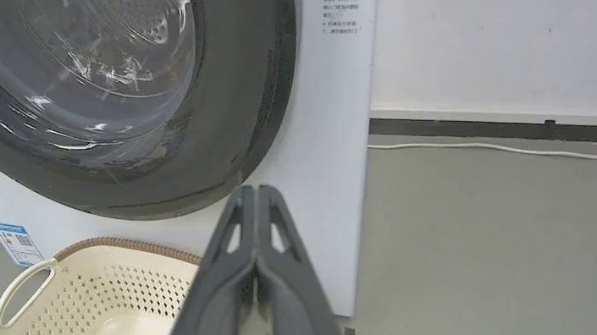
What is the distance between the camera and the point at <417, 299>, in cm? 68.2 cm
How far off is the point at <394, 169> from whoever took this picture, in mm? 950 mm
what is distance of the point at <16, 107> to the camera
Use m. 0.472 m
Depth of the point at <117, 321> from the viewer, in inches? 25.2 in
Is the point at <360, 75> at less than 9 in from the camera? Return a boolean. False
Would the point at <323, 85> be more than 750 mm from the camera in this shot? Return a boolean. False
